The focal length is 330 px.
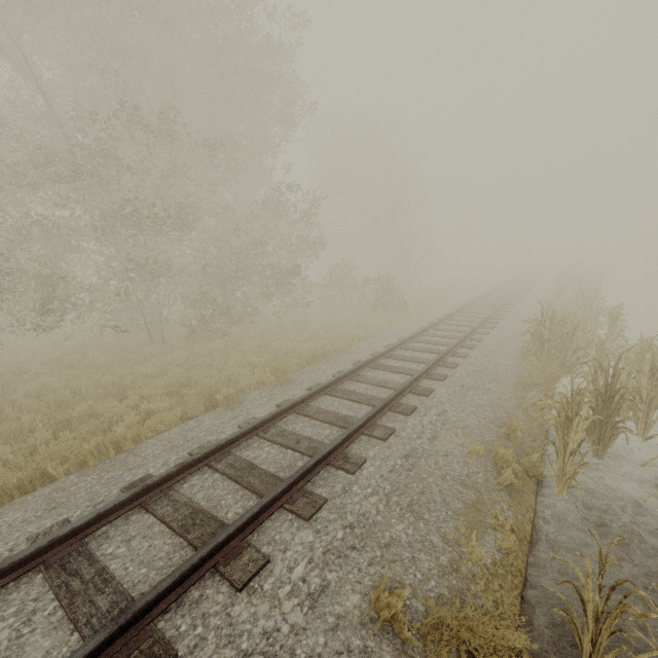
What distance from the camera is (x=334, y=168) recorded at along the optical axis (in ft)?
95.4

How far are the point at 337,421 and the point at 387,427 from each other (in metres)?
0.90

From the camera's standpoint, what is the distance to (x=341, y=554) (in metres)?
3.53

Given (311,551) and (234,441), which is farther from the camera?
(234,441)

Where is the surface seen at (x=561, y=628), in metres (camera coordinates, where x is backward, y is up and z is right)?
(-3.33, -3.04, 2.36)

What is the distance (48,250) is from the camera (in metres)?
15.6

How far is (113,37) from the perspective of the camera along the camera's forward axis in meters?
11.4

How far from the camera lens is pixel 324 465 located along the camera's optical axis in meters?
4.74

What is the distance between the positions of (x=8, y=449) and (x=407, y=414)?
24.8 feet

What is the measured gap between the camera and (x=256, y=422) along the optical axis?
5.77m

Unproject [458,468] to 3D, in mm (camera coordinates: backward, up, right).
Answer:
(-4891, -2071, 1918)

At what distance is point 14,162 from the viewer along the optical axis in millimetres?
9555

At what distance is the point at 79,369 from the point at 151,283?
13.7 feet

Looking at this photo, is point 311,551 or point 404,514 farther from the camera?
point 404,514

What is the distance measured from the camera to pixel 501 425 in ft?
20.2

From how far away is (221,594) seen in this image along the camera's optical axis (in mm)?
3057

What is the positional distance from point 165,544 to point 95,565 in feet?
2.09

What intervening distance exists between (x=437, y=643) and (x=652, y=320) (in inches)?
832

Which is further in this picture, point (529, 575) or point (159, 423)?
point (159, 423)

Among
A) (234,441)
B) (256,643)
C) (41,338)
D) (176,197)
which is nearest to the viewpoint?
(256,643)

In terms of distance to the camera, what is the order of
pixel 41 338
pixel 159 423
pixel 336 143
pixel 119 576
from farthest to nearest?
pixel 336 143, pixel 41 338, pixel 159 423, pixel 119 576
